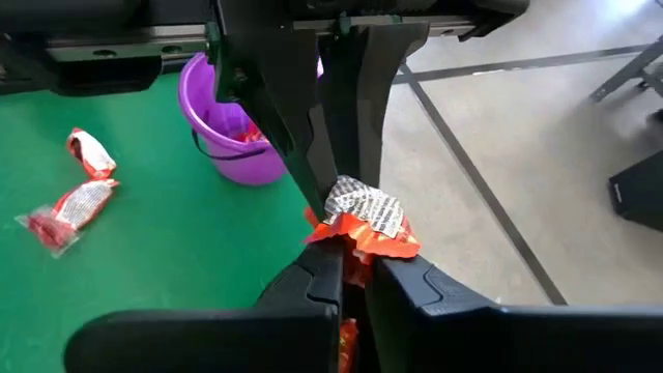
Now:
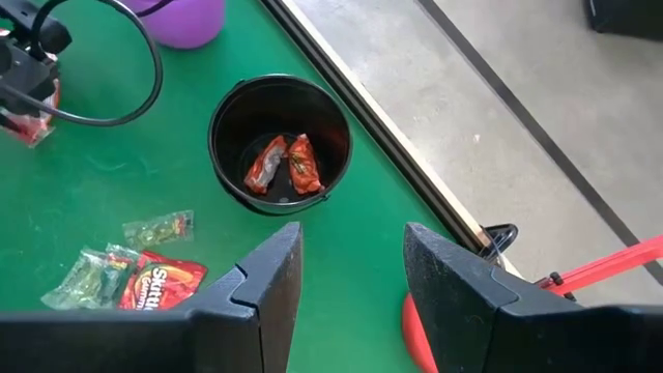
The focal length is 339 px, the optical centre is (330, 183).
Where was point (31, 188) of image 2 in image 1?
[28, 307]
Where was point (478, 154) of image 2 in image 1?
hidden
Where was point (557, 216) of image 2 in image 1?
out of view
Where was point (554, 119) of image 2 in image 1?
[582, 299]
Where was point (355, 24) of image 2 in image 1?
[393, 161]
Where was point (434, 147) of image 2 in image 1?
hidden
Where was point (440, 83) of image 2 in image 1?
[467, 235]
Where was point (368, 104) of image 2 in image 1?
hidden
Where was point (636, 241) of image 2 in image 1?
out of view
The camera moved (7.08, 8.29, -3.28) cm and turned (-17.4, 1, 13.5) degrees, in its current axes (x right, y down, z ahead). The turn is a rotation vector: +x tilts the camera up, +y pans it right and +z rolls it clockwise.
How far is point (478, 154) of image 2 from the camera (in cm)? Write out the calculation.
In image 1: hidden, so can't triangulate
Depth by eye ≈ 147.5 cm
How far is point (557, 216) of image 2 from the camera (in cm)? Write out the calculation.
In image 1: out of view, so can't triangulate
Depth by eye ≈ 146.5 cm
